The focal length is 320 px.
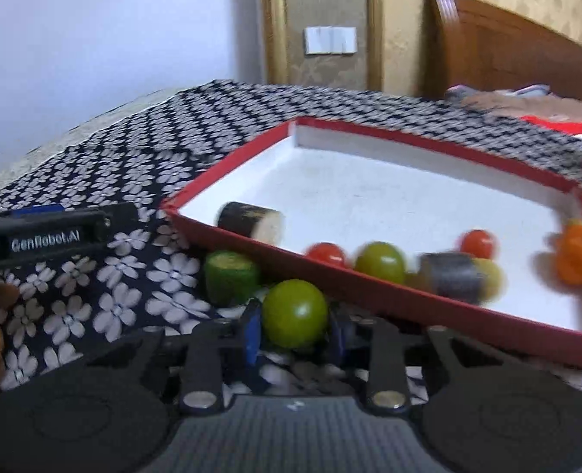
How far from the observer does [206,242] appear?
0.693 feet

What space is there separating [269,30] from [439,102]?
1.950 feet

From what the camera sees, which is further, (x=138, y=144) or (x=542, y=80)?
(x=542, y=80)

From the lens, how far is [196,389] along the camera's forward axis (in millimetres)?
61

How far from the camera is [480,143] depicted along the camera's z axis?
379 mm

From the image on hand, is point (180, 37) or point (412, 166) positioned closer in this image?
point (412, 166)

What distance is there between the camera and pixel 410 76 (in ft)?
3.52

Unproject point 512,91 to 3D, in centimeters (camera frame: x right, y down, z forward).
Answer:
(96.0, -62.2, 104.7)

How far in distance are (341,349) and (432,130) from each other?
41.3cm

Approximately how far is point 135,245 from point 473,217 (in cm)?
27.7

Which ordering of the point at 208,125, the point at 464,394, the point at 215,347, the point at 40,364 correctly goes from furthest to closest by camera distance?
1. the point at 208,125
2. the point at 40,364
3. the point at 215,347
4. the point at 464,394

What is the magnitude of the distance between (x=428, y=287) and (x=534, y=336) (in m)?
0.07

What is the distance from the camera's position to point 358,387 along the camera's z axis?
137 mm

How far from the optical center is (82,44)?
706mm

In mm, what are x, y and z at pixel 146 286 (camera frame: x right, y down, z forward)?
(-95, 33, 195)

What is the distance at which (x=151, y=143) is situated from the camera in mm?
429

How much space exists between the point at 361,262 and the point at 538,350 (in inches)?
4.61

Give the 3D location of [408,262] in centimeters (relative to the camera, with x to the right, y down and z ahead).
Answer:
(7.9, 1.7, 20.5)

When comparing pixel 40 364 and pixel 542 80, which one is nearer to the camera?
pixel 40 364

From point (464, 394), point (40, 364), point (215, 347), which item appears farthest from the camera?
point (40, 364)

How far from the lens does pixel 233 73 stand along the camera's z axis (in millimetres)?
967

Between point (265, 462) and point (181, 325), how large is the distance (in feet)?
0.44

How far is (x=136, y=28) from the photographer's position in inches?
30.09
